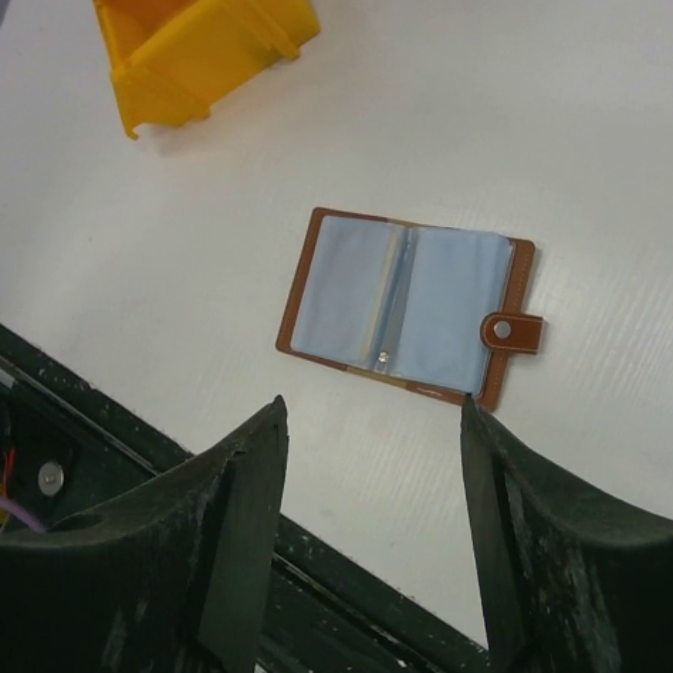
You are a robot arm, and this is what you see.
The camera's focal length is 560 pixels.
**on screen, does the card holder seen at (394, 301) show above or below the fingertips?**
above

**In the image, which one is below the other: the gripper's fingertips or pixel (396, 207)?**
the gripper's fingertips

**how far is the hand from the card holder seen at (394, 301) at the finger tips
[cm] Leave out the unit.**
20.6

